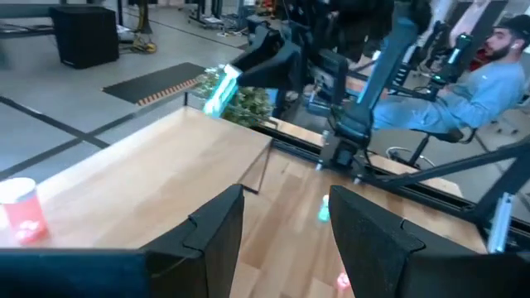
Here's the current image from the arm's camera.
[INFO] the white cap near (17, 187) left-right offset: left: 23 cm
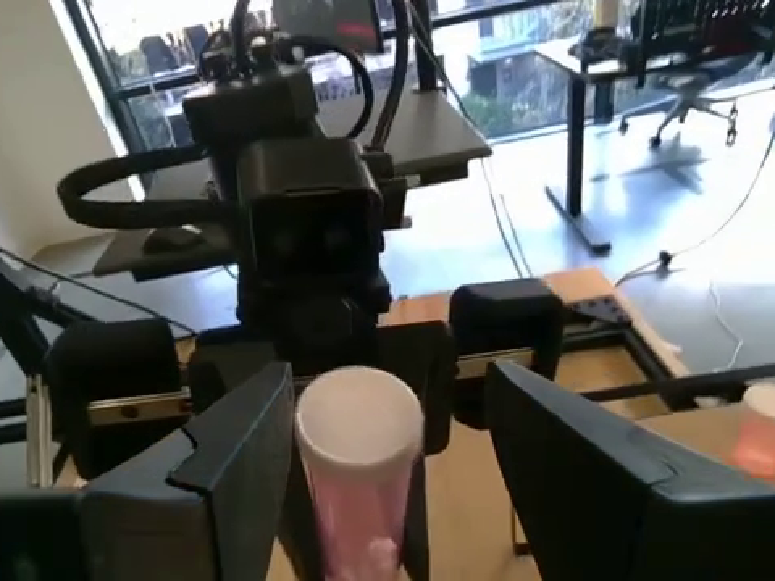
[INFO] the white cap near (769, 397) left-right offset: right: 23 cm
